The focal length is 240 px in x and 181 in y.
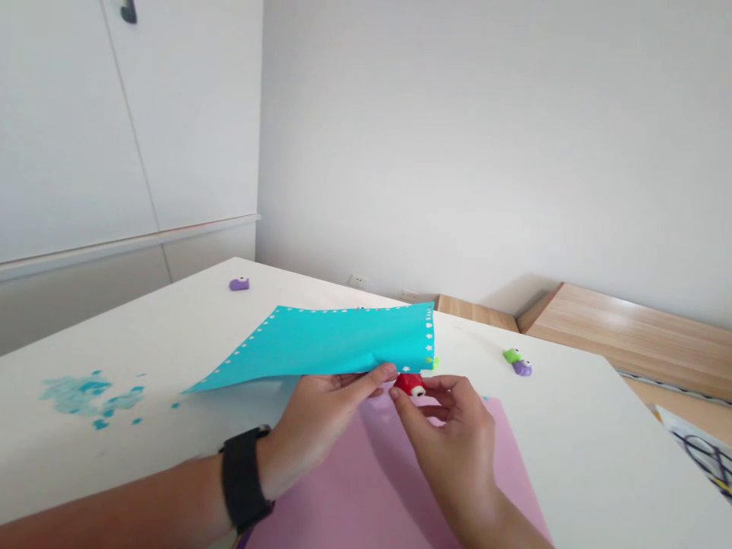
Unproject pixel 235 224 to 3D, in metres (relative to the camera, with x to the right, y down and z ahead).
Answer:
(-0.470, -0.245, 0.971)

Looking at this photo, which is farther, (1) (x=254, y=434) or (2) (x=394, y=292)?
(2) (x=394, y=292)

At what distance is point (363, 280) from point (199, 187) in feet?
5.144

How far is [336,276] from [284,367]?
3.145 feet

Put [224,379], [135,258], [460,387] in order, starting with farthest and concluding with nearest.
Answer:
[135,258] → [224,379] → [460,387]

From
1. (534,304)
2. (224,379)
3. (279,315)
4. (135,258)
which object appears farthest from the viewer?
(534,304)

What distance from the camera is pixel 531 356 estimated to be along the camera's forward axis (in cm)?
48.2

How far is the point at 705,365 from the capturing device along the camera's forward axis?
32.13 inches

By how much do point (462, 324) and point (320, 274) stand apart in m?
0.848

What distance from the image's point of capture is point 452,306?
1.081 meters

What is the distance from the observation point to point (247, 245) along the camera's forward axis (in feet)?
3.585

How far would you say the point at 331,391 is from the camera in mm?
247

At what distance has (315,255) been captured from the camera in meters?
1.198

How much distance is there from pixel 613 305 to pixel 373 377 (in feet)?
3.807

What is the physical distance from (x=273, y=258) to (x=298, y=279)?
676 mm

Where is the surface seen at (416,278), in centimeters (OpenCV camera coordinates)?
(26.1, 2.7, 117.0)

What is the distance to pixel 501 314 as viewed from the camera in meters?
1.099

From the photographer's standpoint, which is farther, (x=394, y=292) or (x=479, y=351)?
(x=394, y=292)

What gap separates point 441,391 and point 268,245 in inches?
43.06

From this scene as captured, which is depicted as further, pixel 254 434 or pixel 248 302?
pixel 248 302

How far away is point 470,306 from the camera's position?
109.2 cm

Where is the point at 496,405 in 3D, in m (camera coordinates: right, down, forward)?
(0.219, 0.290, 0.370)

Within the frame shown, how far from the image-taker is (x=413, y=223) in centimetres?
105.6
